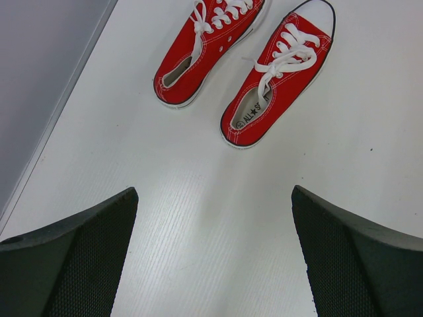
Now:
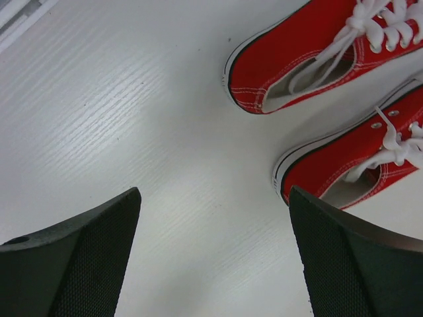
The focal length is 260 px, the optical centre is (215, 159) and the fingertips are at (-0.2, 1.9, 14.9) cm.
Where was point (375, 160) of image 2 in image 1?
[262, 82]
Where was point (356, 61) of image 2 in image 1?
[203, 42]
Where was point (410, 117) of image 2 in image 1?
[267, 51]
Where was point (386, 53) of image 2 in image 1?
[219, 30]
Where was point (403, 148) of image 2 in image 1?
[271, 66]
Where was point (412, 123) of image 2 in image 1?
[272, 53]
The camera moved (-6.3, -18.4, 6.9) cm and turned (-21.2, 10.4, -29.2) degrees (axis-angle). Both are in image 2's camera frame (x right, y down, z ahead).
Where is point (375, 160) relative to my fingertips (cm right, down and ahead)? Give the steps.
Match in image 1: (262, 82)
Lens distortion: small
Without the rotation = (262, 82) rotated by (21.2, -10.4, 29.2) degrees = (282, -4)
Disparity in y = -4 - 160 = -164 px
Pixels from centre = -4 - 159 = -163 px
Depth = (focal length * move down - pixels from centre * move ahead) / disparity = (260 * (-18.4) - (-163) * 6.9) / (-164) = (-4784 - (-1124.7)) / (-164) = -3659.3 / (-164) = 22.3 cm
Right of the camera: about 13.9 cm
Down from the camera: about 0.1 cm
From the fingertips = (right, down, depth) - fingertips = (13.9, 0.1, 22.3) - (-0.2, 1.9, 14.9) = (14.1, -1.8, 7.4) cm
Between the fingers? no
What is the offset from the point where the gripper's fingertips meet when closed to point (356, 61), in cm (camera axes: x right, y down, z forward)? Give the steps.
Match in image 1: (203, 42)
Lens distortion: small
Without the rotation = (203, 42) rotated by (21.2, -10.4, 29.2) degrees = (252, -102)
Disparity in y = -102 - 61 = -163 px
Pixels from centre = -102 - 159 = -261 px
Depth = (focal length * move down - pixels from centre * move ahead) / disparity = (260 * (-18.4) - (-261) * 6.9) / (-163) = (-4784 - (-1800.9)) / (-163) = -2983.1 / (-163) = 18.3 cm
Right of the camera: about 10.1 cm
Down from the camera: about -7.0 cm
From the fingertips = (right, down, depth) - fingertips = (10.1, -7.0, 18.3) - (-0.2, 1.9, 14.9) = (10.3, -8.9, 3.4) cm
Between the fingers? no
